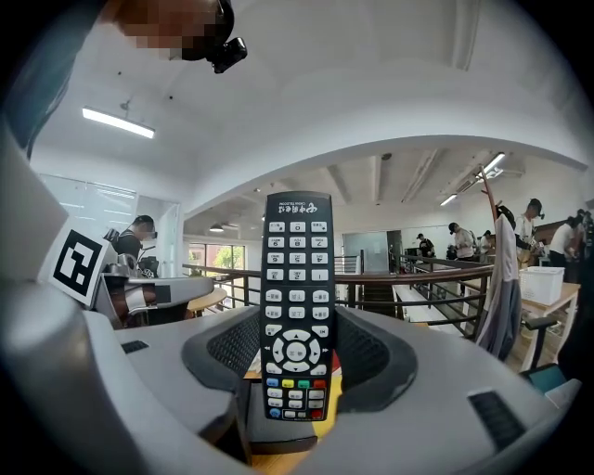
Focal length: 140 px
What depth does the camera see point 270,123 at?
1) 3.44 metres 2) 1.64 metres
2)

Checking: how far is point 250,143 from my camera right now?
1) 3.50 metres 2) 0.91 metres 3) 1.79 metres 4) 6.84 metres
3)

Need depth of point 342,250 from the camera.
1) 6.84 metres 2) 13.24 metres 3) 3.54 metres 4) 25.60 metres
1)

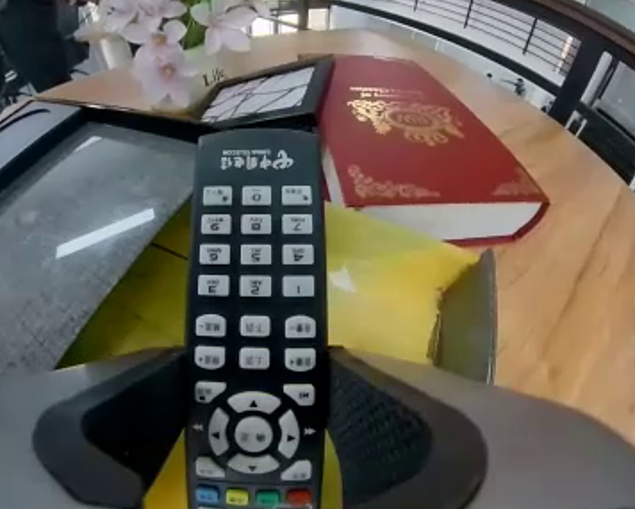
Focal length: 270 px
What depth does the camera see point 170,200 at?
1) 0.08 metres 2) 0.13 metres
2)

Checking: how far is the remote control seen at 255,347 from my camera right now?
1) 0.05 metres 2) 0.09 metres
2)

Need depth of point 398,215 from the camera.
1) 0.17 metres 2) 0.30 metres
1)

